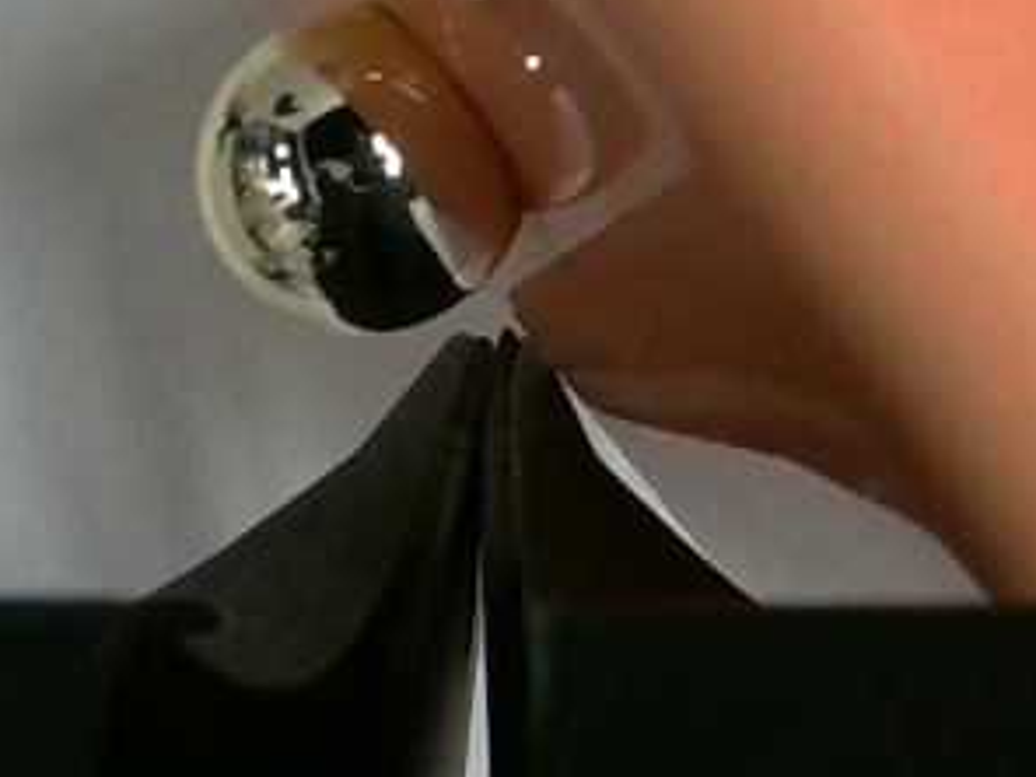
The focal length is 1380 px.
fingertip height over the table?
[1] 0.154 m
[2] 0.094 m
[1]
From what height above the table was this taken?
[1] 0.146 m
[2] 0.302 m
[2]
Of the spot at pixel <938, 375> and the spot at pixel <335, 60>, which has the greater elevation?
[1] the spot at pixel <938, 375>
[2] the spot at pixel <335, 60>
[1]
